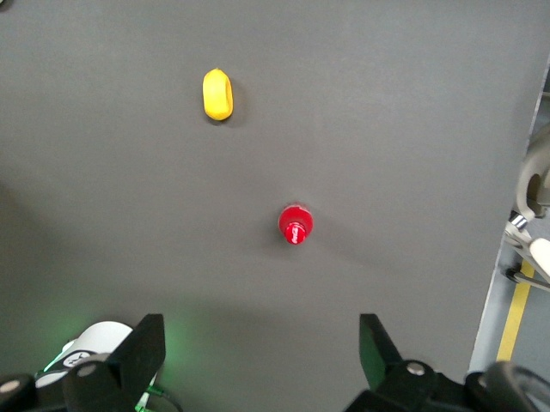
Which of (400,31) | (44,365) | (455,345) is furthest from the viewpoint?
(44,365)

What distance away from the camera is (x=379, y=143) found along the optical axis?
58.3 cm

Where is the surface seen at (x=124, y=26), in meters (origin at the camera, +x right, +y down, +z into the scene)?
(-0.273, -0.318, 0.578)

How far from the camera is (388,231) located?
1.968 ft

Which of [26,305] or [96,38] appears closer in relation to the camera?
[96,38]

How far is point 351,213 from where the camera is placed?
0.599m

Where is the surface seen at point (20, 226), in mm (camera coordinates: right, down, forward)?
(-496, 38, 628)

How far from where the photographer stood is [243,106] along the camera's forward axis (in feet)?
1.919

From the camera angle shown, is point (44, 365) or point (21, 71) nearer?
point (21, 71)

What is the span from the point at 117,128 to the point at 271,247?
0.355 m

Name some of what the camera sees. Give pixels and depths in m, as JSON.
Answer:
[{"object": "bottle", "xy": [296, 223], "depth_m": 0.430}, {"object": "lemon", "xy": [216, 93], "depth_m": 0.539}]

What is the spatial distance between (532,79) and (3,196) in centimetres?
98.0

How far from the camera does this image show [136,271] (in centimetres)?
62.8

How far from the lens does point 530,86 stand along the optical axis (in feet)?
1.846

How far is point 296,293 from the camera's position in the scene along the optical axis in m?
0.620

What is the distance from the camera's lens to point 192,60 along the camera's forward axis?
1.903 ft

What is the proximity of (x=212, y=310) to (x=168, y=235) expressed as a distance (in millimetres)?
165

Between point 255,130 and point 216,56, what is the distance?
147 mm
